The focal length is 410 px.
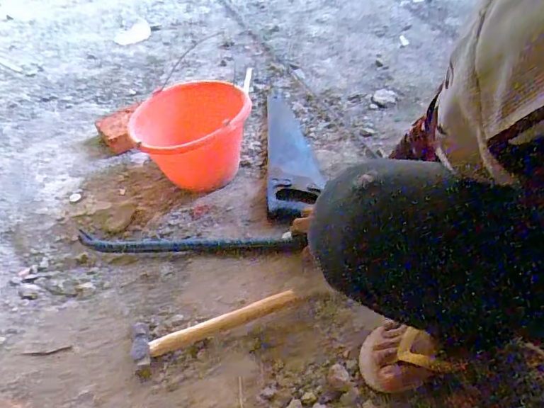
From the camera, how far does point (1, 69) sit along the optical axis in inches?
48.75

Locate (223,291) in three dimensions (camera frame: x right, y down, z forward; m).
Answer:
(-0.081, 0.147, 0.692)

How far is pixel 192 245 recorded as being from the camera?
75.6 cm

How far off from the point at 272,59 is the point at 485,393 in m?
0.993

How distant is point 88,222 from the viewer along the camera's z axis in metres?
0.813

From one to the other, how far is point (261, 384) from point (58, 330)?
1.095ft

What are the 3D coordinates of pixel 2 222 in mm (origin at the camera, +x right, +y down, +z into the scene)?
(-535, 37, 818)

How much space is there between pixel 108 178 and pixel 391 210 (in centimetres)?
60.2

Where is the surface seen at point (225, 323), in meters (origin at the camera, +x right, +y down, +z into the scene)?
(-0.071, 0.182, 0.630)

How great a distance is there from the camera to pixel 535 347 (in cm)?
55.8

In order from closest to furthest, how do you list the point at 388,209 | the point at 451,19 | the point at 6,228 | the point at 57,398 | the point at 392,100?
1. the point at 57,398
2. the point at 388,209
3. the point at 6,228
4. the point at 392,100
5. the point at 451,19

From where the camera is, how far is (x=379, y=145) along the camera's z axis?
945 millimetres

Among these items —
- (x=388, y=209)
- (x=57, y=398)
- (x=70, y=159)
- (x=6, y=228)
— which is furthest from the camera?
(x=70, y=159)

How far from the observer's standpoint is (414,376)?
1.908ft

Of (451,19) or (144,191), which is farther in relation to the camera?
(451,19)

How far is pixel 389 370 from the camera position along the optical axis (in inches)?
23.30

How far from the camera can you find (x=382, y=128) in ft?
3.242

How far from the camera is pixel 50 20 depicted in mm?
1481

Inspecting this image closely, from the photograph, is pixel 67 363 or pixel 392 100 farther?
pixel 392 100

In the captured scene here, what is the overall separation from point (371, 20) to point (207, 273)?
109.0cm

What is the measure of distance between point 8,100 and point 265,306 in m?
0.950

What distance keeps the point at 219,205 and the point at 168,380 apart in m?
0.345

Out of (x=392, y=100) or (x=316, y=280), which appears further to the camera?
(x=392, y=100)
